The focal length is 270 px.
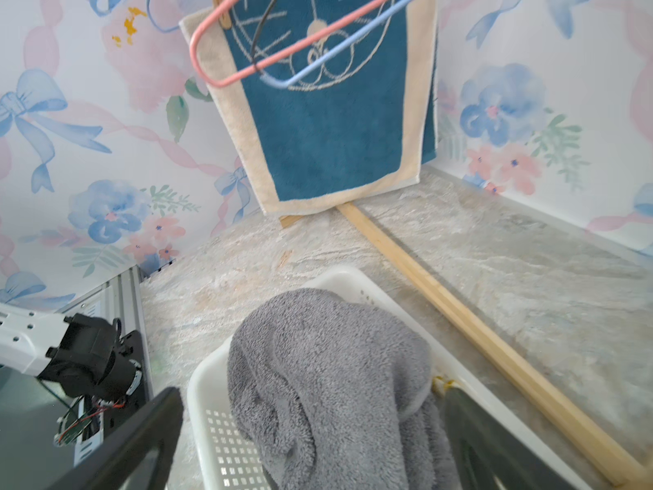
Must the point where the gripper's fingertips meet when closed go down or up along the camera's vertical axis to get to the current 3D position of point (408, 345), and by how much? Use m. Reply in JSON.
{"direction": "down", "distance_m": 0.032}

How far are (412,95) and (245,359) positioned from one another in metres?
0.441

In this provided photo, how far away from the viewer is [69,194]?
1.764 feet

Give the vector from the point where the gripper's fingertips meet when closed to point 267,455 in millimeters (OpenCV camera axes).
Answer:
(-50, 125, 148)

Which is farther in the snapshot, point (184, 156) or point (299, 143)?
point (184, 156)

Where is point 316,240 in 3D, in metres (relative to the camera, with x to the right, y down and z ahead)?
(-0.025, -0.009, 0.597)

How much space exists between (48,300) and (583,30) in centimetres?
108.7

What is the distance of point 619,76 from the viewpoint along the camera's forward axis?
37.7cm

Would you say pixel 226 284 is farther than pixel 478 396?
Yes

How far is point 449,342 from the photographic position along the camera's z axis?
40.2 centimetres

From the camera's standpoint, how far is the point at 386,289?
1.575 feet

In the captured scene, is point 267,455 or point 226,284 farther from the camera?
point 226,284

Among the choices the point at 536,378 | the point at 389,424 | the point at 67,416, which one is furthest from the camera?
the point at 67,416

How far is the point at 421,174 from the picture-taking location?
670 mm

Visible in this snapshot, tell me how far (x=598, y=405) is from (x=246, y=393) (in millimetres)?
399

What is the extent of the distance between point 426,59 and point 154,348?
0.651m

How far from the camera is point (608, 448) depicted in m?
0.276

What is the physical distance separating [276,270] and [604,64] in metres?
0.580

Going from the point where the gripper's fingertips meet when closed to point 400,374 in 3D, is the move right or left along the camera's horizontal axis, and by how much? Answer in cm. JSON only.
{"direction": "right", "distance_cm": 6.6}

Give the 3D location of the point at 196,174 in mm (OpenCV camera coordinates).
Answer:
(-320, -161, 658)

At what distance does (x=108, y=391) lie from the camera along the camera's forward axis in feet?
1.337

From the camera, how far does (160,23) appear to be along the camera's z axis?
0.486 m

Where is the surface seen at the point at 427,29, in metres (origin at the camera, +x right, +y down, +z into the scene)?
(0.142, -0.287, 0.397)

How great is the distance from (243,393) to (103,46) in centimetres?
57.8

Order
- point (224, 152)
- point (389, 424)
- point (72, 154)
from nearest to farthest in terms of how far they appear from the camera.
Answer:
point (389, 424) < point (72, 154) < point (224, 152)

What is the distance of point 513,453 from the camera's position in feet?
0.233

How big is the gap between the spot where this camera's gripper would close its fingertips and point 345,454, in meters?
0.150
